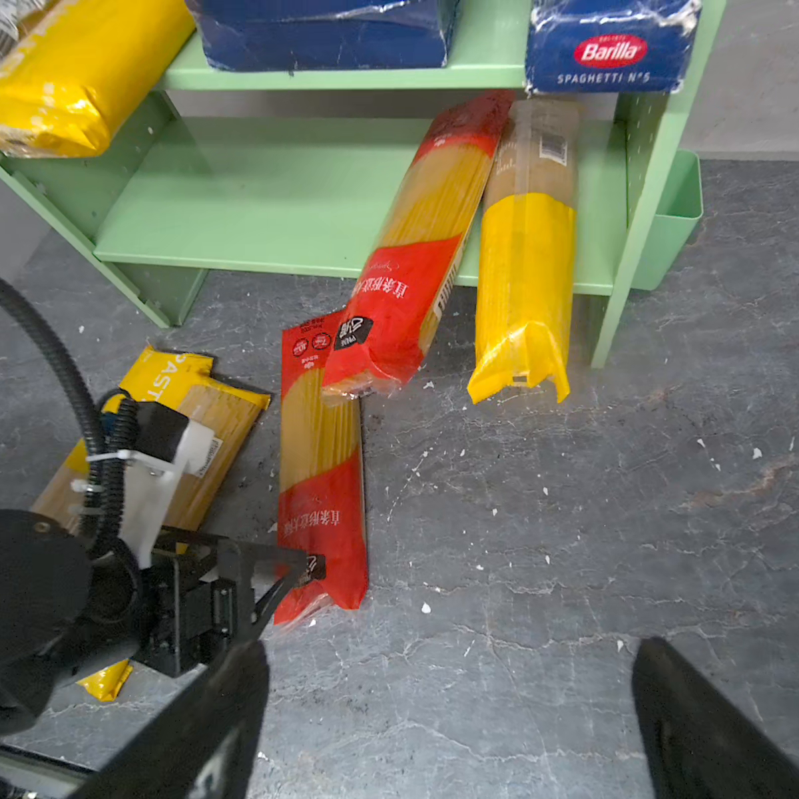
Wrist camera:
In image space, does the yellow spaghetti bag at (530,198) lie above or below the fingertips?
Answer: The yellow spaghetti bag at (530,198) appears above the fingertips in the photo.
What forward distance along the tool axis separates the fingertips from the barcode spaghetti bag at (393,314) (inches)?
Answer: 9.5 inches more.
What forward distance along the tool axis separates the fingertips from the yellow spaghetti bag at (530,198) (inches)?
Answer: 12.3 inches more.
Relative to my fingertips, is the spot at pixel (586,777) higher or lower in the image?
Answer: The spot at pixel (586,777) is lower in the image.
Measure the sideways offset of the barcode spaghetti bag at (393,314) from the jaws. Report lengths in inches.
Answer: Maybe 1.8 inches left.
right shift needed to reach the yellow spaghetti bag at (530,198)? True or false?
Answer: true
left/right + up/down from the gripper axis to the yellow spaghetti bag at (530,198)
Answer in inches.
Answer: It's 2.1 inches right and 2.5 inches up in the gripper's frame.
